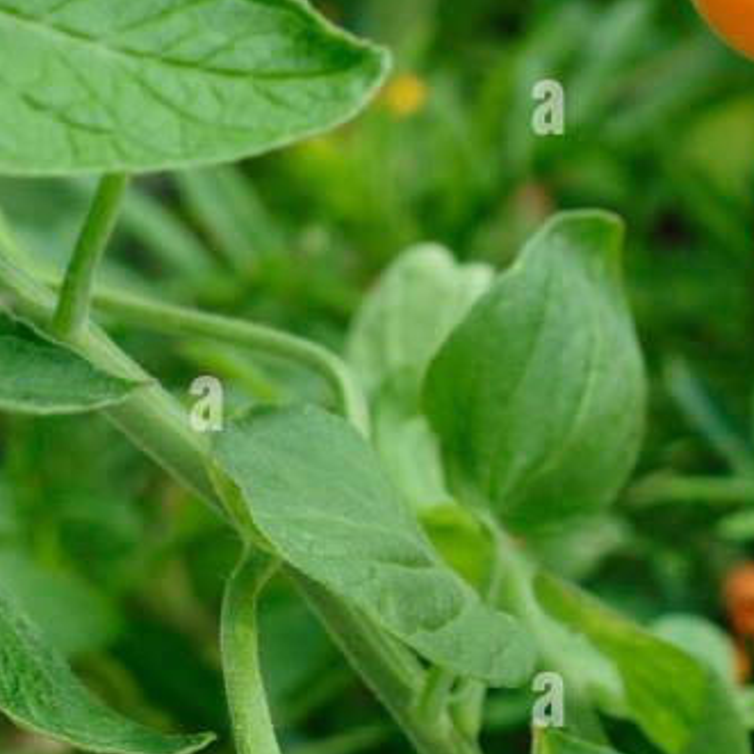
(1) Find the true width of the tomato leaf near column 545, row 381. [centimeters] Reply in plain English.
Solution: To fit around the tomato leaf near column 545, row 381, the fingers should spread 2.4 cm.
(2) distance from camera to the tomato leaf near column 545, row 381? [centimeters] Reply in plain English.
Solution: The distance from the camera to the tomato leaf near column 545, row 381 comes out to 50.4 cm.
